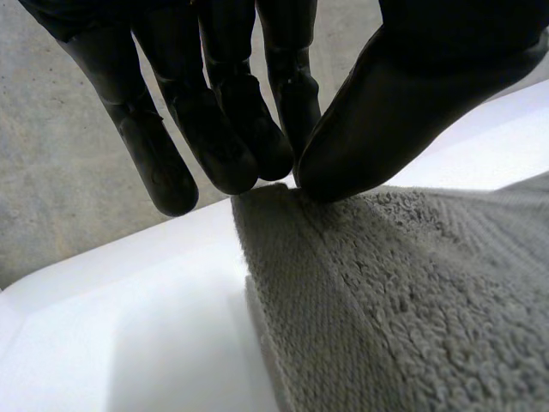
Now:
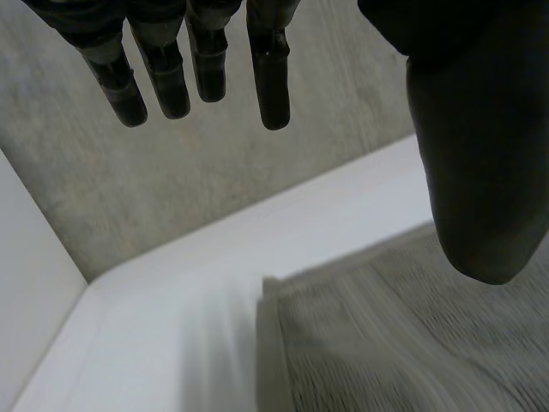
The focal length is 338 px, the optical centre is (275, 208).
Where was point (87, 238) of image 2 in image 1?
[5, 230]
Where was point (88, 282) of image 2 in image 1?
[3, 288]
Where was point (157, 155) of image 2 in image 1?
[106, 135]
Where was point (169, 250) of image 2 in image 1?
[114, 249]
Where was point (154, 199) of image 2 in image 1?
[99, 187]
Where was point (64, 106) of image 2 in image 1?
out of view
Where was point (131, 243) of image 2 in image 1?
[65, 239]
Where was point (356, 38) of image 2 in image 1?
[338, 30]
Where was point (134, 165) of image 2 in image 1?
[76, 143]
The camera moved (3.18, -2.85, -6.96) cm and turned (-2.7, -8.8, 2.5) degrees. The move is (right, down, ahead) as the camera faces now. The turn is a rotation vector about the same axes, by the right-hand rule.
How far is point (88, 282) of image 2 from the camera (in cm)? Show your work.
Same point in image 1: (3, 288)
Lens distortion: small
With the camera's turn undone = (3, 288) rotated by (2.7, 8.8, -2.5) degrees = (85, 274)
Disparity in y = 274 - 282 = -8 px, too small to triangulate
Estimated depth ~ 58.9 cm
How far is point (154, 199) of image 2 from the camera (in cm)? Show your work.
Same point in image 1: (99, 187)
Lens distortion: small
With the camera's turn undone = (99, 187) rotated by (2.7, 8.8, -2.5) degrees = (159, 179)
Disparity in y = 179 - 199 = -20 px
Pixels from centre = 179 - 208 = -29 px
Depth = (focal length * move down - pixels from centre * move ahead) / disparity = (338 * (-2.85) - (-29) * (-6.96)) / (-20) = (-963.3 - 201.84) / (-20) = -1165.14 / (-20) = 58.3 cm
